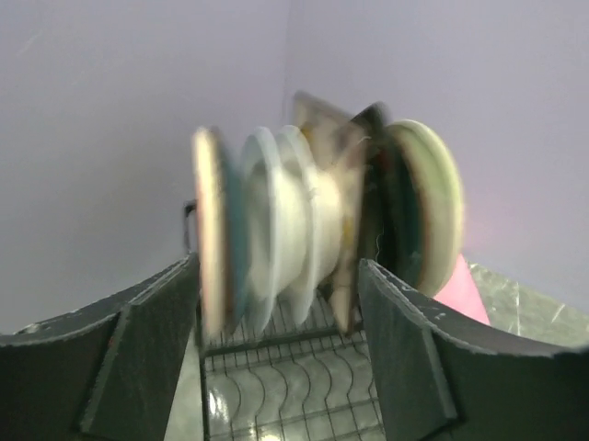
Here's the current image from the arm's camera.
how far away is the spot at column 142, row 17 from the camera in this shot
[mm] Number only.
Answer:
387
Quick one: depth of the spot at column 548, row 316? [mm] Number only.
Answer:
694
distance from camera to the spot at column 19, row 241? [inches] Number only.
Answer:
15
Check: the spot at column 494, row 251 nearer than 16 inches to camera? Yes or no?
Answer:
no
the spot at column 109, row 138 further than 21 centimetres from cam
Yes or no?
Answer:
yes
